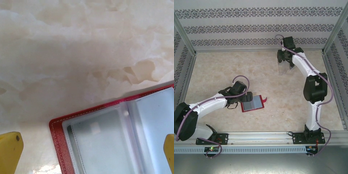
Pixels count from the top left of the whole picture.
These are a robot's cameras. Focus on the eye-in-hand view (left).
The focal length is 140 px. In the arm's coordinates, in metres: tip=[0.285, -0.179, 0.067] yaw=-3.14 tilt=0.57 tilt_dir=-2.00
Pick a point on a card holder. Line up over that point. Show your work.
Card holder: pixel (123, 137)
Where the gripper would land: (79, 124)
Gap right in the image ≈ 0.048 m
Gap up in the image ≈ -0.016 m
Image right, in the arm's axes = (cos(yaw), sin(yaw)) = (cos(-3.14), sin(-3.14)) = (-1.000, -0.002)
Image up, in the arm's axes = (-sin(yaw), cos(yaw)) = (0.002, -1.000)
Move = gap right × image right + gap up × image up = 0.048 × (-1.000, -0.002) + (-0.016) × (0.002, -1.000) = (-0.048, 0.016) m
Target = tip + move = (0.285, -0.179) + (-0.048, 0.016) = (0.237, -0.163) m
Distance to move = √((-0.048)² + 0.016²) = 0.051 m
Lined up before moving (within 0.02 m)? 0.051 ≥ 0.02, so no
